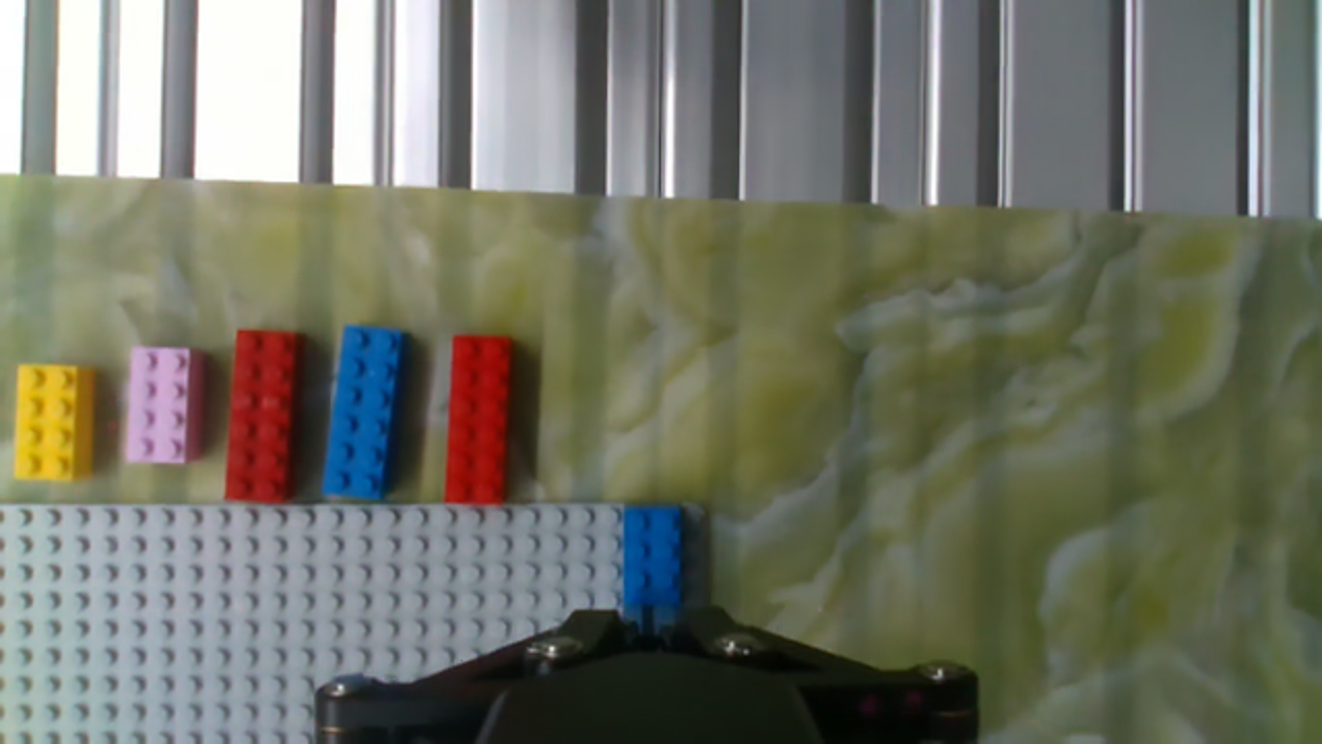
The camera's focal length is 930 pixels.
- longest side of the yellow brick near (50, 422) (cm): 3
